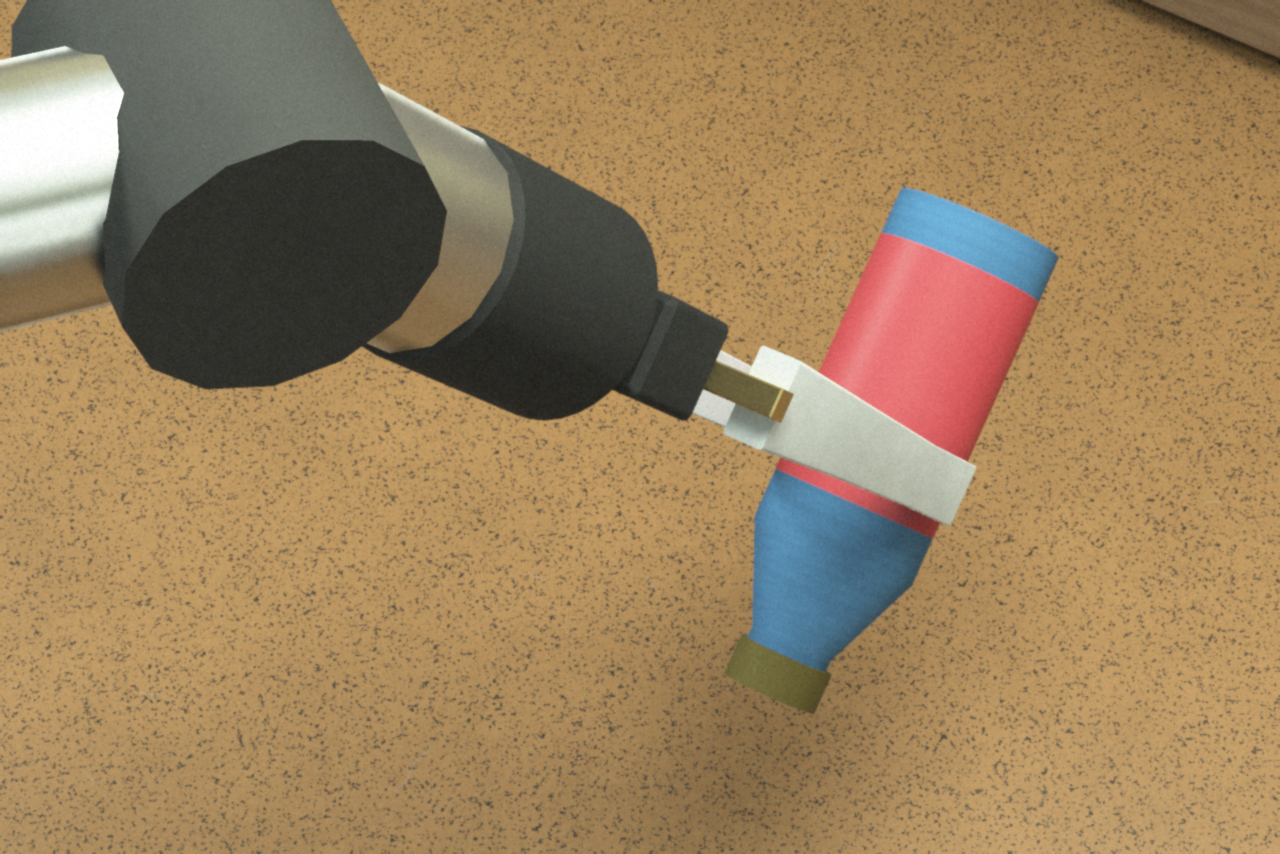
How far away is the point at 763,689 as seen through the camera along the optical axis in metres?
0.878

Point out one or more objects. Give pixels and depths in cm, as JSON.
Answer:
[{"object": "bottle", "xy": [924, 374], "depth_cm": 86.6}]

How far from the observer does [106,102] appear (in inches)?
24.88

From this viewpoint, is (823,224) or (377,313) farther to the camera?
(823,224)

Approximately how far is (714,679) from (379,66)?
0.335 metres

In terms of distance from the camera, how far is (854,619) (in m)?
0.878

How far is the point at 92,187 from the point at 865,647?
1.583 ft

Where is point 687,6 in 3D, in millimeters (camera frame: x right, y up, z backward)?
(20, 178, -1250)

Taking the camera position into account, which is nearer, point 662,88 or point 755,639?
point 755,639

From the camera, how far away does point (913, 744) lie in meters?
1.024

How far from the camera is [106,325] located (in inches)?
45.25

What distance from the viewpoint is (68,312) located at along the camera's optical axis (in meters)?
0.651

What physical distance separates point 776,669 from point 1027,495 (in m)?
0.239

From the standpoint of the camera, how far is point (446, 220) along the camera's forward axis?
0.685m

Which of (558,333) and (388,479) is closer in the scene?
(558,333)

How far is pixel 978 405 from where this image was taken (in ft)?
2.875

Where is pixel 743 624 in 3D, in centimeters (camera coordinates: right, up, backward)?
(3.7, -7.1, -105.7)
